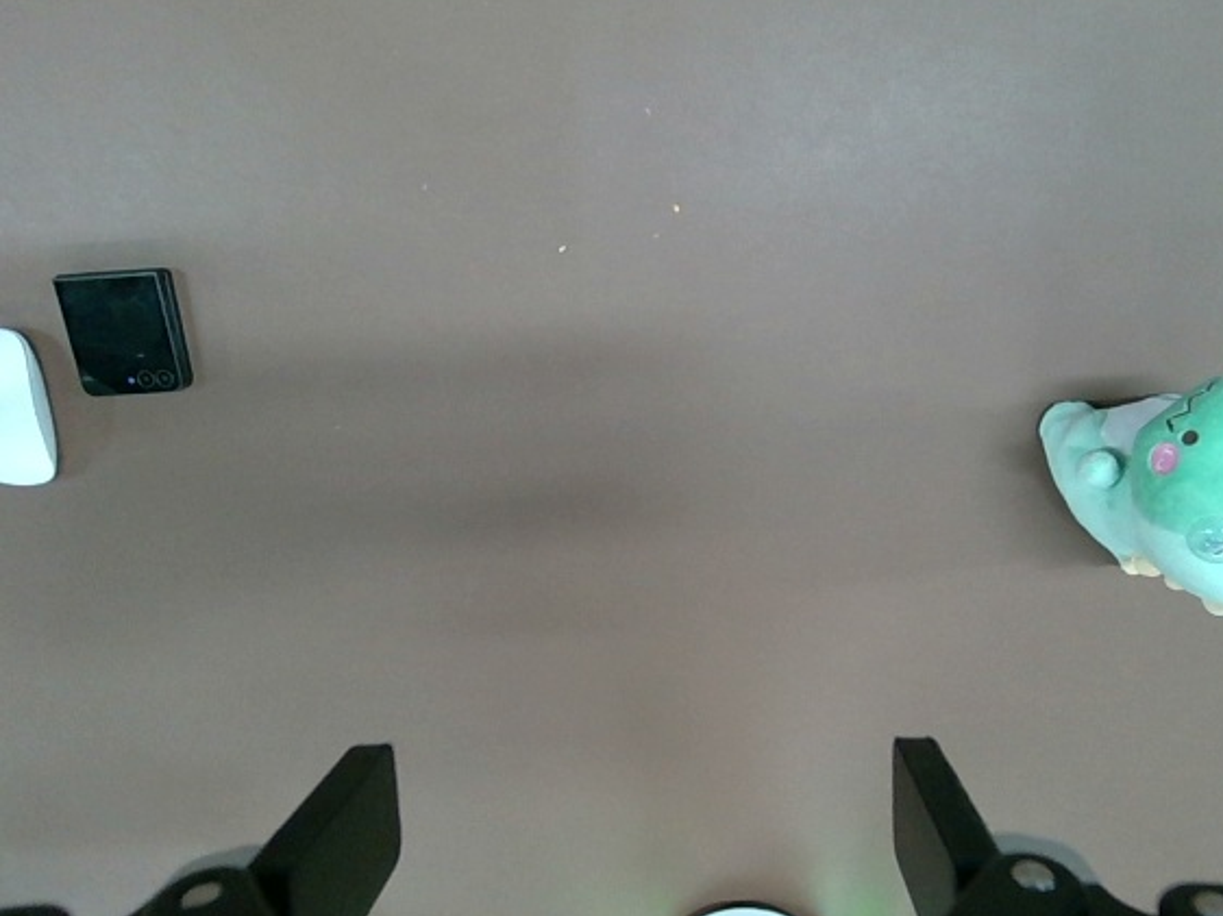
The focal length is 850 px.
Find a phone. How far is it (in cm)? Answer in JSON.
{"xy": [122, 331], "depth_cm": 57.0}
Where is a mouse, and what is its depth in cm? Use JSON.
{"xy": [22, 405], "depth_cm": 58.2}
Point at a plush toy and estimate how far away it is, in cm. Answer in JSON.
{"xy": [1204, 488], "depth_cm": 43.8}
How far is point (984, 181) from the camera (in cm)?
55.1
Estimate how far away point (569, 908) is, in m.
0.712
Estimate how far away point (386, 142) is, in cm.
55.0
